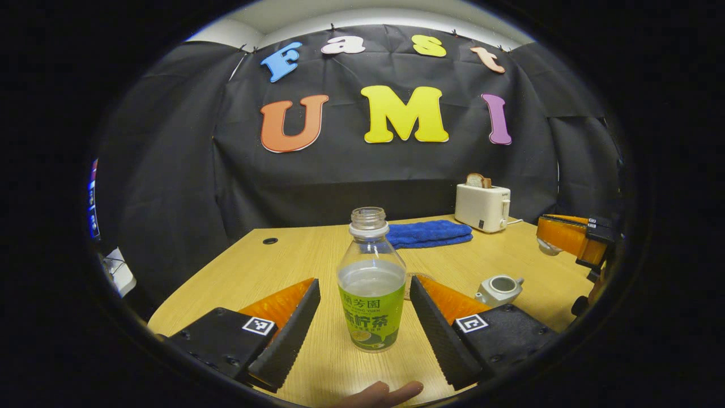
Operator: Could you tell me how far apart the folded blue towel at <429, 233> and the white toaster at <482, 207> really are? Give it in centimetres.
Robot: 22.1 cm
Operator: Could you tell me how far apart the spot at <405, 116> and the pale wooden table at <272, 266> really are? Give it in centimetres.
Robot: 70.0 cm
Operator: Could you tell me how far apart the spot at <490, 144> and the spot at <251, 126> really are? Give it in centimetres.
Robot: 104.6 cm
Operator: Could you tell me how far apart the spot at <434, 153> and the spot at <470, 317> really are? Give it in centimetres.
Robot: 66.6 cm
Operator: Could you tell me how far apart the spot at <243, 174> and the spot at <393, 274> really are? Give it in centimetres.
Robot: 72.8 cm
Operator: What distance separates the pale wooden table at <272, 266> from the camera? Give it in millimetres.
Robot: 368 mm
